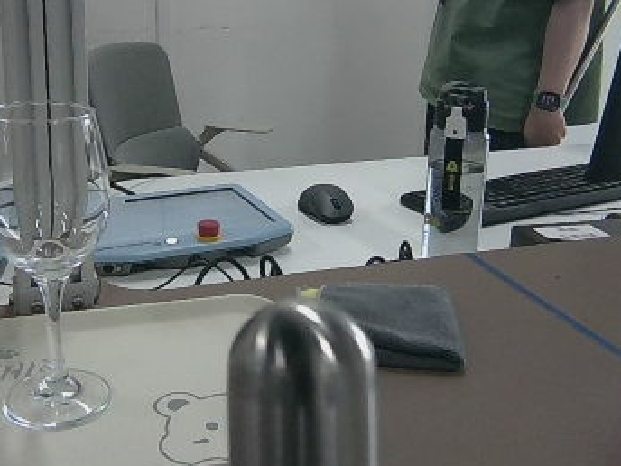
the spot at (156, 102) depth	230.2 cm
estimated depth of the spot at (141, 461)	50.0 cm
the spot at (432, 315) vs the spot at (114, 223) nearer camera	the spot at (432, 315)
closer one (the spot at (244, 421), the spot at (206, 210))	the spot at (244, 421)
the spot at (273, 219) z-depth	116.2 cm
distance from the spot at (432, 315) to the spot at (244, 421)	57.9 cm
